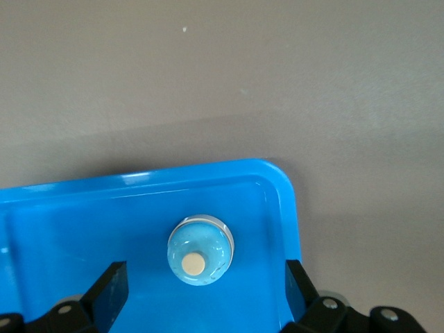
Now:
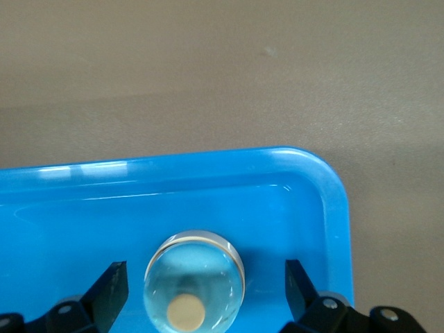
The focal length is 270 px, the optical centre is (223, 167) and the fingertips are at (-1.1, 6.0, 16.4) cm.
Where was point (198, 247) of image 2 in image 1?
[201, 224]
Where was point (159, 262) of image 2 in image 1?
[176, 235]
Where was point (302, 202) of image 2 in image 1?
[268, 194]
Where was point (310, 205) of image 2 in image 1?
[272, 196]
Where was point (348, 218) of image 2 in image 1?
[295, 204]
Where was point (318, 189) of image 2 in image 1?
[275, 186]
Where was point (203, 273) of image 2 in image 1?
[204, 241]
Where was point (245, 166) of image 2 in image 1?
[227, 172]
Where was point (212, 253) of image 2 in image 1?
[209, 228]
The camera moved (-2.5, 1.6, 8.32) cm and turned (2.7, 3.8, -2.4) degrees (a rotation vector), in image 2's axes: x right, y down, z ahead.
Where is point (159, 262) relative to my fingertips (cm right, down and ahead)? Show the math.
Same point in image 1: (176, 235)
Lens distortion: small
Corrected for the turn = (176, 235) rotated by (-2.7, -3.8, 2.4) degrees = (153, 247)
Shift in y = 247 - 262 = -15 px
Pixels from centre = 247 - 167 = 80 px
Depth = (focal length * move down - pixels from centre * move ahead) / shift = (270 * 1.6 - 80 * 8.32) / (-15) = (432 - 665.6) / (-15) = -233.6 / (-15) = 15.6 cm
Right of the camera = (x - centre x) * depth / focal length = (159 - 223) * 15.6 / 270 = -3.7 cm
Down from the camera = (y - centre y) * depth / focal length = (262 - 167) * 15.6 / 270 = 5.5 cm
Offset = (right, down, depth) - fingertips = (-3.7, 5.5, 15.6) - (-1.1, 6.0, 16.4) = (-2.6, -0.5, -0.8) cm
Is that point where the fingertips would close? maybe
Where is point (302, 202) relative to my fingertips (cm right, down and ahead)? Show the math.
Same point in image 1: (268, 194)
Lens distortion: small
Corrected for the turn = (268, 194) rotated by (-2.7, -3.8, 2.4) degrees = (249, 208)
Shift in x = 249 - 302 = -53 px
Pixels from centre = 249 - 223 = 26 px
Depth = (focal length * move right - pixels from centre * move ahead) / shift = (270 * (-2.5) - 26 * 8.32) / (-53) = (-675 - 216.32) / (-53) = -891.32 / (-53) = 16.8 cm
Right of the camera = (x - centre x) * depth / focal length = (302 - 223) * 16.8 / 270 = 4.9 cm
Down from the camera = (y - centre y) * depth / focal length = (202 - 167) * 16.8 / 270 = 2.2 cm
Offset = (right, down, depth) - fingertips = (4.9, 2.2, 16.8) - (-1.1, 6.0, 16.4) = (6.0, -3.8, 0.4) cm
Is that point where the fingertips would close? no
